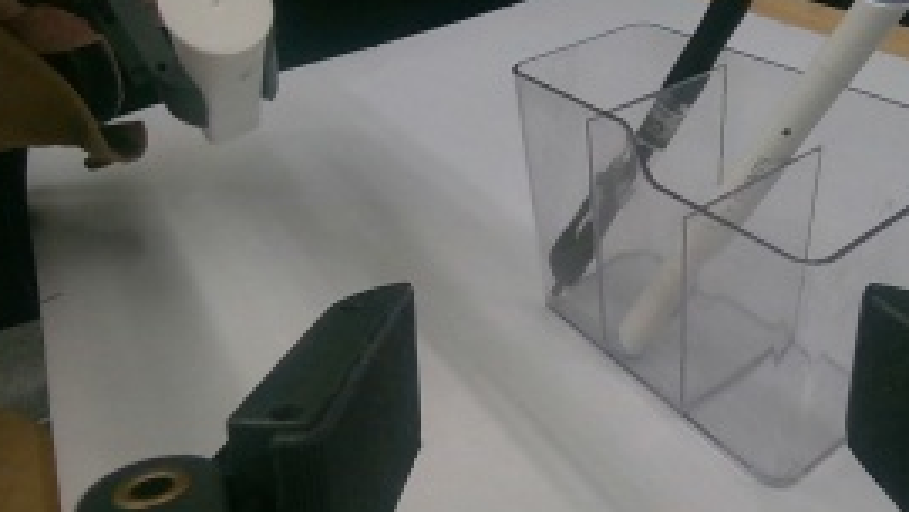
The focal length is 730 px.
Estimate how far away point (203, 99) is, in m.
0.22
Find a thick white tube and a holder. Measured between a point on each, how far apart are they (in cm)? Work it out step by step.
Thick white tube: at (217, 1), depth ~ 18.8 cm
Holder: at (745, 362), depth ~ 20.7 cm
Difference in the image plane ~ 17.0 cm
Depth difference = 20.7 - 18.8 = 1.9 cm
Distance = sqrt(difference in the image plane**2 + depth difference**2) = sqrt(17.0**2 + 1.9**2) = 17.1 cm
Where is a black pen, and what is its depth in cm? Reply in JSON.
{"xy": [574, 250], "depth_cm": 26.1}
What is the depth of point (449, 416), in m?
0.26
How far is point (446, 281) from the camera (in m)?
0.33
